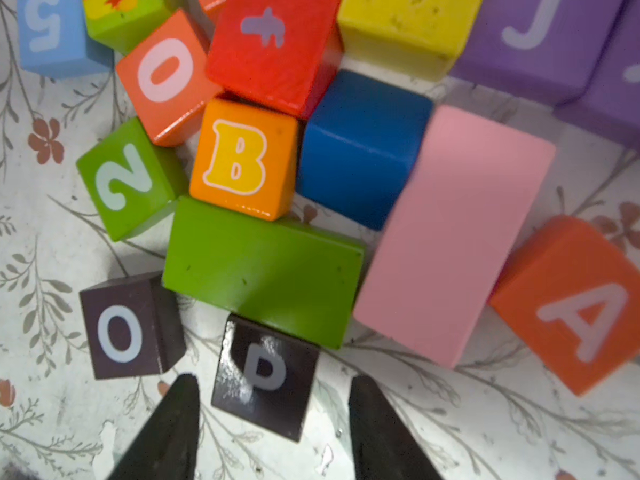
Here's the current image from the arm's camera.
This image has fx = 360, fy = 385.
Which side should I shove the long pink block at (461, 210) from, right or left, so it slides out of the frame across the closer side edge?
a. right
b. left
b.
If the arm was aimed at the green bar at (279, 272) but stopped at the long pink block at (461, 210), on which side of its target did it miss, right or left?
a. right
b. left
a.
